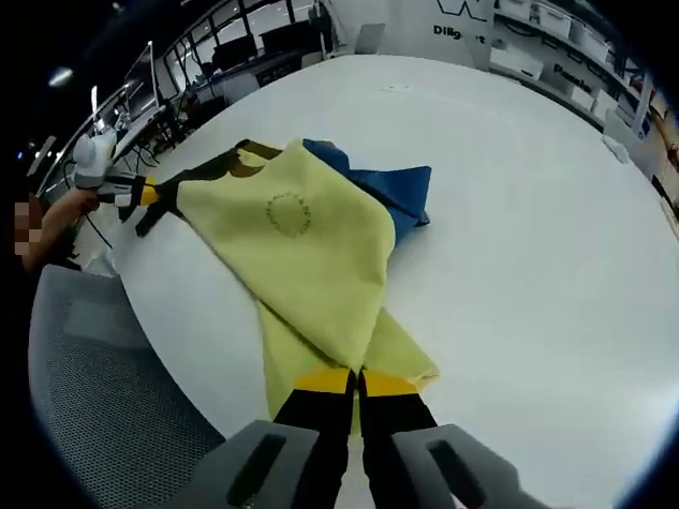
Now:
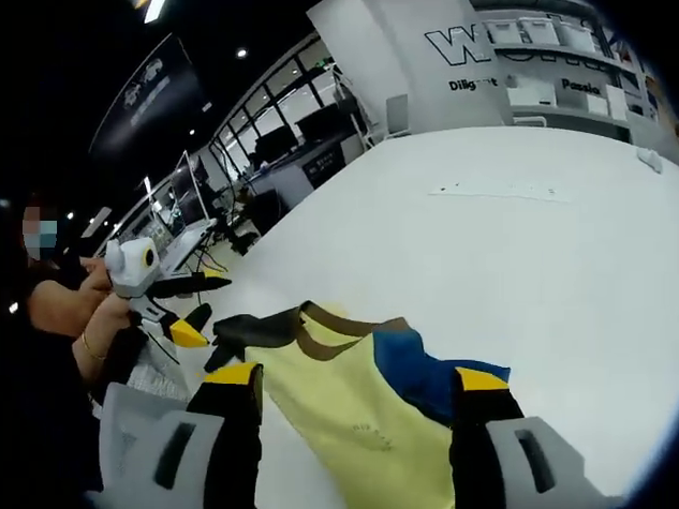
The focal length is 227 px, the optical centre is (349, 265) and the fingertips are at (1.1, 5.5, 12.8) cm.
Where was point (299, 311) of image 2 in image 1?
[236, 149]
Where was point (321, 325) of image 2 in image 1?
[255, 155]
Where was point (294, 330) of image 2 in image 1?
[229, 164]
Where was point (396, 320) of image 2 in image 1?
[325, 143]
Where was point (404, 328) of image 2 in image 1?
[333, 148]
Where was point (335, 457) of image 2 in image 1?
[251, 263]
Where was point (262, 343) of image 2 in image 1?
[196, 178]
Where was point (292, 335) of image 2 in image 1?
[226, 168]
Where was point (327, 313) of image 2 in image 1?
[263, 146]
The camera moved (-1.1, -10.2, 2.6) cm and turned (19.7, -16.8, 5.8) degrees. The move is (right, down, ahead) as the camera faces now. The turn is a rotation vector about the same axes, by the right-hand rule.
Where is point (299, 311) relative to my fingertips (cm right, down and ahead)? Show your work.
In image 1: (236, 149)
Lens distortion: too large to triangulate
Estimated depth: about 27.3 cm
Right of the camera: about -6.2 cm
Down from the camera: about 5.7 cm
Offset = (right, down, depth) - fingertips = (-6.2, 5.7, 27.3) - (1.1, 5.5, 12.8) = (-7.3, 0.2, 14.5) cm
Would the fingertips close on that exact spot? no
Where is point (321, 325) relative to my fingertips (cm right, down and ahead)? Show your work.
In image 1: (255, 155)
Lens distortion: too large to triangulate
Estimated depth: about 25.3 cm
Right of the camera: about -3.3 cm
Down from the camera: about 6.8 cm
Offset = (right, down, depth) - fingertips = (-3.3, 6.8, 25.3) - (1.1, 5.5, 12.8) = (-4.4, 1.3, 12.5) cm
Would the fingertips close on that exact spot? no
